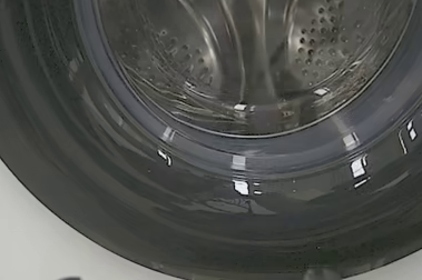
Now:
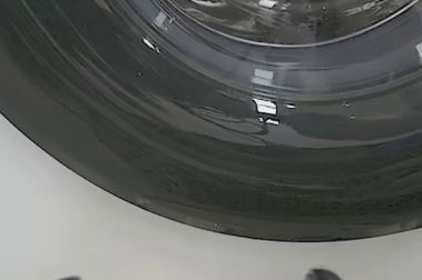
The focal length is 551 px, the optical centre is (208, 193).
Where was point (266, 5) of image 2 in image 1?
[239, 108]
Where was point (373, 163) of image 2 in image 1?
[332, 219]
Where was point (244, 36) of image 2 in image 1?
[225, 131]
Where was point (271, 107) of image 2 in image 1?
[248, 186]
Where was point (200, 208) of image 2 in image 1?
[203, 266]
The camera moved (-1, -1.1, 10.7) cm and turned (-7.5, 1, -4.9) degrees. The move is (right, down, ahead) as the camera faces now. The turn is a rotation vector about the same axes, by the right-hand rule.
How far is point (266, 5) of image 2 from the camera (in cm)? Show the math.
In image 1: (239, 108)
Lens distortion: small
Corrected for the turn = (239, 108) rotated by (7.5, -1, 4.9) degrees = (241, 35)
Shift in y = 35 - 5 = 30 px
Pixels from centre = 35 - 193 = -158 px
Depth = (focal length * move down - pixels from centre * move ahead) / shift = (551 * (-1.1) - (-158) * 10.7) / 30 = (-606.1 - (-1690.6)) / 30 = 1084.5 / 30 = 36.1 cm
